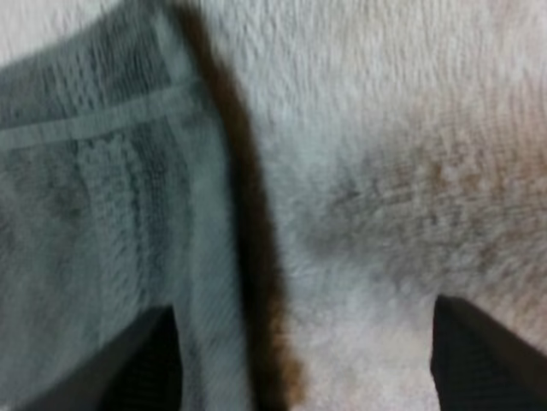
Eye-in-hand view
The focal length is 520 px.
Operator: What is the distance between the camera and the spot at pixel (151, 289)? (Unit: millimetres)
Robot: 164 mm.
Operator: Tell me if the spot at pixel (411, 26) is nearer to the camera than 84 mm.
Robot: No.
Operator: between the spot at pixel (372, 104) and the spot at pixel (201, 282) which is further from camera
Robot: The spot at pixel (201, 282).
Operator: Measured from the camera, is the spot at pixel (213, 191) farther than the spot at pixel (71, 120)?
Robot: No.
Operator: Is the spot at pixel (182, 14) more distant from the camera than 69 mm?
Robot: Yes.
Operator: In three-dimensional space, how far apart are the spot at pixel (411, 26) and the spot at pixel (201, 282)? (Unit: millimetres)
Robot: 105 mm.
